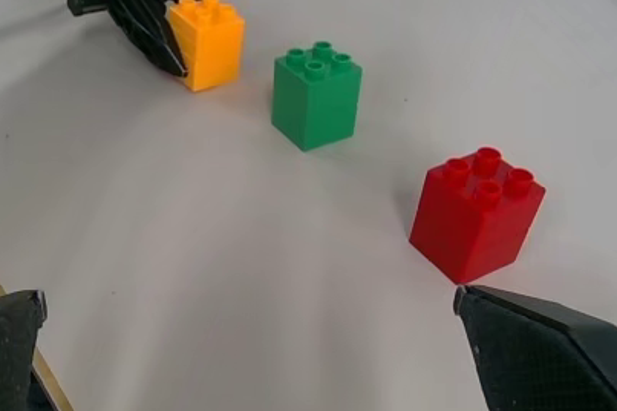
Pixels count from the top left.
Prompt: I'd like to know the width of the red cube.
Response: Approximately 0.044 meters

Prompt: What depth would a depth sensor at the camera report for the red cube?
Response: Approximately 0.218 meters

